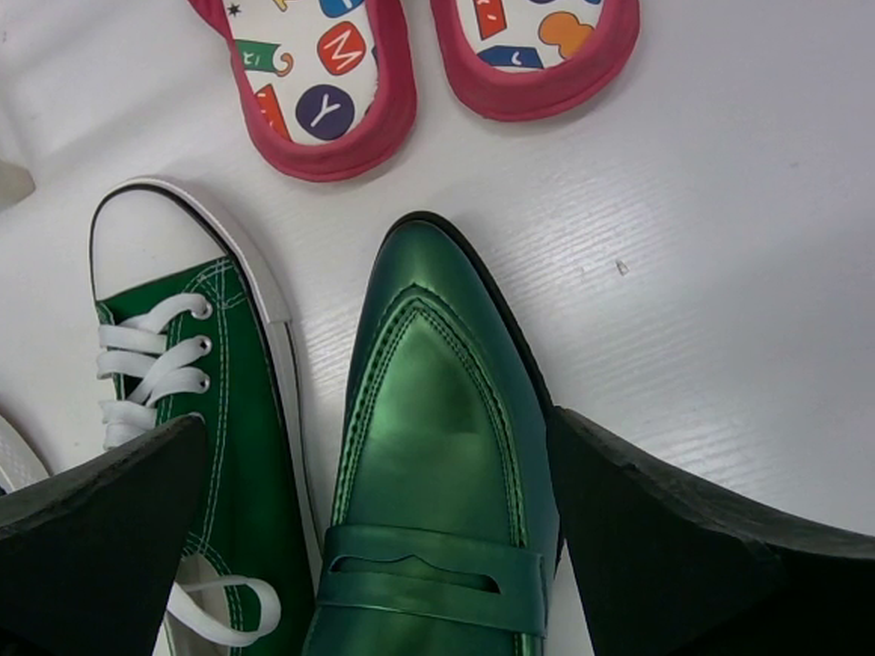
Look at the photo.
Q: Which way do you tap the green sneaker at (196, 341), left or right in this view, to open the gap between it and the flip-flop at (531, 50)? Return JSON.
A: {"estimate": "left"}
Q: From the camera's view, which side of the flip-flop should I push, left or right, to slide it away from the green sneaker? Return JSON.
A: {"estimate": "left"}
